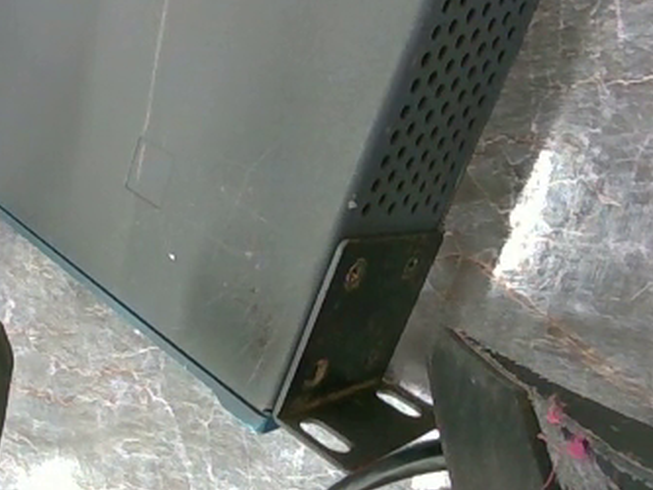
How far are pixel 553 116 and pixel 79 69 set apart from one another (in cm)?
11.2

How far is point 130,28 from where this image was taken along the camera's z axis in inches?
6.90

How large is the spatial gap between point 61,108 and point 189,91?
0.046 metres

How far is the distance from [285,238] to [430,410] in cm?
6.1

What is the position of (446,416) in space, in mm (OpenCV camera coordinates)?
(21, 31, 143)

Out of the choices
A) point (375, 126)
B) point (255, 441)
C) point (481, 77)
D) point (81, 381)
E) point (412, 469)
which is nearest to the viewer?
point (375, 126)

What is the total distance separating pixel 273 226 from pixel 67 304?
0.136m

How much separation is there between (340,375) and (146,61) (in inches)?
3.30

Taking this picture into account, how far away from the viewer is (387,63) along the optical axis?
0.456 feet

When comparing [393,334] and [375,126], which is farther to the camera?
[393,334]

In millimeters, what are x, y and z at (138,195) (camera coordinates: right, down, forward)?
(-44, -12, 176)

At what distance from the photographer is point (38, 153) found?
0.197 m

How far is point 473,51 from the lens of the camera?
0.155 meters

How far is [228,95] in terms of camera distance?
0.160 metres

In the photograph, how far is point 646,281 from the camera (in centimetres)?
15.9

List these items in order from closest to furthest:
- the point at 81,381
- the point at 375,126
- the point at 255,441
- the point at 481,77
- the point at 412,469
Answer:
the point at 375,126 < the point at 481,77 < the point at 412,469 < the point at 255,441 < the point at 81,381

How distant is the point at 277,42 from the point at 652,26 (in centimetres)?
7.3

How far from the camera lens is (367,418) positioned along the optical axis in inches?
6.69

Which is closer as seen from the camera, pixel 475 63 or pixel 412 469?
pixel 475 63

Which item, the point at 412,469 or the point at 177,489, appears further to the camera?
the point at 177,489

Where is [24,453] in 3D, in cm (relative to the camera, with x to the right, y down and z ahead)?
(-11.4, 8.0, 27.9)

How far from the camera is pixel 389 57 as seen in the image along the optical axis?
0.139 m

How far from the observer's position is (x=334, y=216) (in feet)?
0.482
